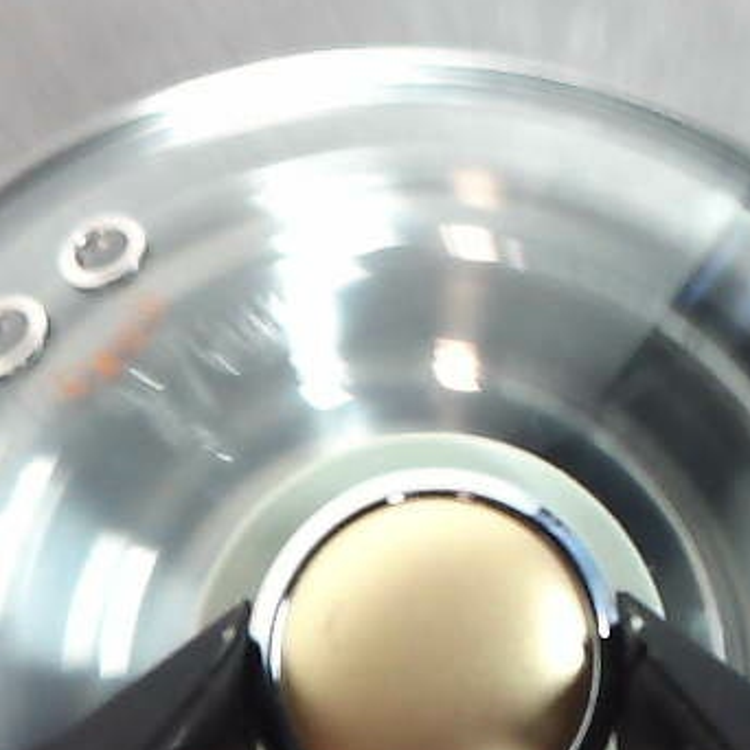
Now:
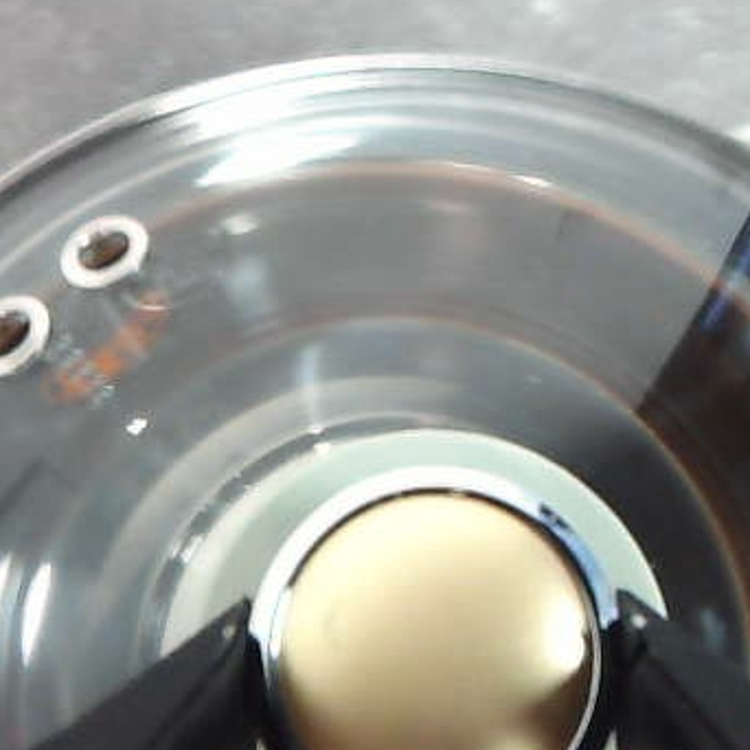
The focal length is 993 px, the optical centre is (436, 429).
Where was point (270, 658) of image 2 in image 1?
moved
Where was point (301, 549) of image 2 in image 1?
moved
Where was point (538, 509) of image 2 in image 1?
moved
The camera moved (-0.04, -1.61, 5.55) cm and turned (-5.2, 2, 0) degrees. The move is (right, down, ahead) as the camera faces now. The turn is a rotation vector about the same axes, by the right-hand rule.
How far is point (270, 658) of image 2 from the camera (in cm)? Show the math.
In image 1: it moved, so can't triangulate
Depth by eye ≈ 11.5 cm
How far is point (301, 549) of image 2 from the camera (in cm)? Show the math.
In image 1: it moved, so can't triangulate
Depth by eye ≈ 11.4 cm
